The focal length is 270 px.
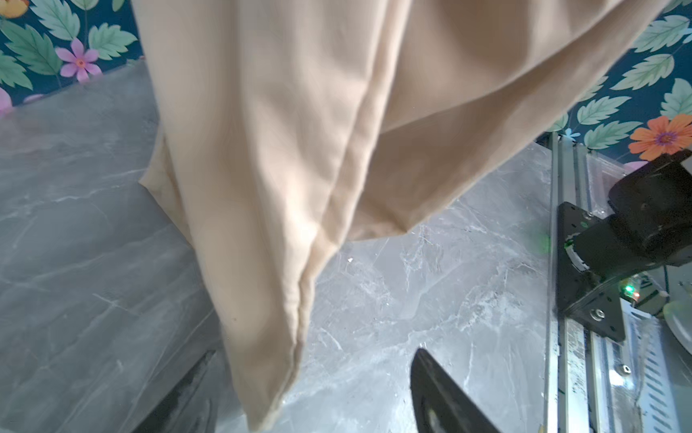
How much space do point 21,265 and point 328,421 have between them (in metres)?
0.318

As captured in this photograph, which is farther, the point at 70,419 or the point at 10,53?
the point at 10,53

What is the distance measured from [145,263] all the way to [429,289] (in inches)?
12.38

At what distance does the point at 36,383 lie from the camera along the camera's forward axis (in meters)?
0.190

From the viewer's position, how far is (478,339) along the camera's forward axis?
31.5 cm

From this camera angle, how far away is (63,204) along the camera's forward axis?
0.268 metres

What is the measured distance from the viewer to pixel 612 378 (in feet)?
1.080

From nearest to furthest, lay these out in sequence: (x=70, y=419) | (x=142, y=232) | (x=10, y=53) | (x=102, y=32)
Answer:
(x=70, y=419) < (x=142, y=232) < (x=10, y=53) < (x=102, y=32)

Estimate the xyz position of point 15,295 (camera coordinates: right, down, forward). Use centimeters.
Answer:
(-29.9, 6.7, 21.4)

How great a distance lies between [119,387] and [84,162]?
10.08 inches

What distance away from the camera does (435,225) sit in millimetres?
392

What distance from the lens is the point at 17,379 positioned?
0.188 meters

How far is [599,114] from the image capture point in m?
0.574

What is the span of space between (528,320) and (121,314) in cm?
43.8

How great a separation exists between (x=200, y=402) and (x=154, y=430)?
1.5 cm

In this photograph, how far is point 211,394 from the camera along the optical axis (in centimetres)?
8.1

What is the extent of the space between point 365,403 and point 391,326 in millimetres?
73

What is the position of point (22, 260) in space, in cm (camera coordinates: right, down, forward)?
(-31.3, 4.0, 23.0)

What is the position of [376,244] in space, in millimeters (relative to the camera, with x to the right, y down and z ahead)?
(36, 33, 347)

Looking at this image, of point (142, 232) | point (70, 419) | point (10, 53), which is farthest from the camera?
point (10, 53)

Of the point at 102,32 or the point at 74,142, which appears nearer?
the point at 74,142

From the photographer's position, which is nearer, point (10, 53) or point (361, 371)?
point (361, 371)

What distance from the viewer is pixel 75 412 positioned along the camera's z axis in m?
0.189
